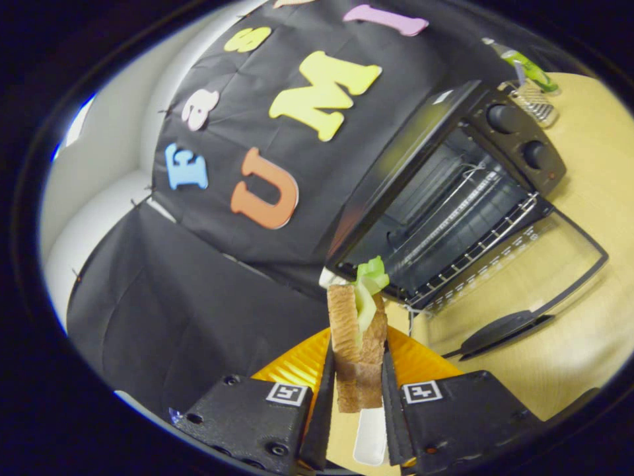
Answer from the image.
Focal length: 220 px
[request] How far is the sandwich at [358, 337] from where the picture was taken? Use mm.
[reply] 101mm, roughly.
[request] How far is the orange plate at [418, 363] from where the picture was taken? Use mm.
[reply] 77mm, roughly.
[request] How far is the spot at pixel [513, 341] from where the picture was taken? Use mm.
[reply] 124mm, roughly.
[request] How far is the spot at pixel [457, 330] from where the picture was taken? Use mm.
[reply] 208mm, roughly.
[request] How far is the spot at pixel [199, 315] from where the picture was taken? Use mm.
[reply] 791mm, roughly.
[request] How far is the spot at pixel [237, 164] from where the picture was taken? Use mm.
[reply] 844mm, roughly.
